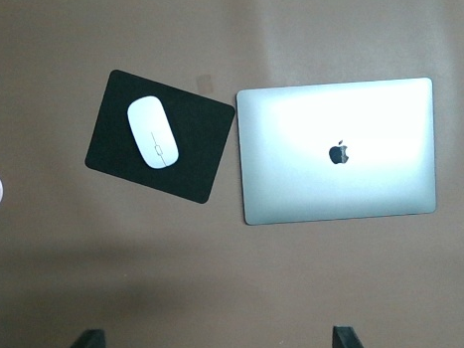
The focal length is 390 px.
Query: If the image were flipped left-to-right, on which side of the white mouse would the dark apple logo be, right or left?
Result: left
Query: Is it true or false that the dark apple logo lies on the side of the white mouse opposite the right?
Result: false
